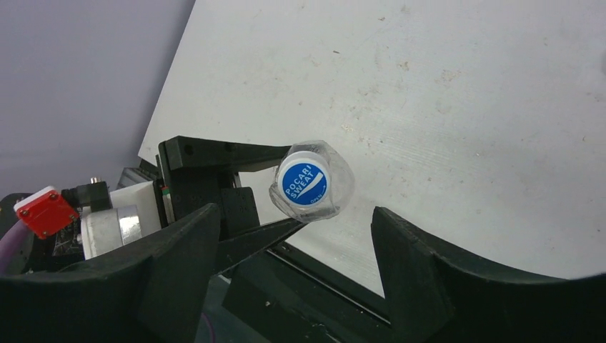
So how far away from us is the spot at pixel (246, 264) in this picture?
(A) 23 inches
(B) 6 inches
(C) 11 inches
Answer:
A
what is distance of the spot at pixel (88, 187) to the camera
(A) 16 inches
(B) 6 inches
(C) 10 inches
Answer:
B
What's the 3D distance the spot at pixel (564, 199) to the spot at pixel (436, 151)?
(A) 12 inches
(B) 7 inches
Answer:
B
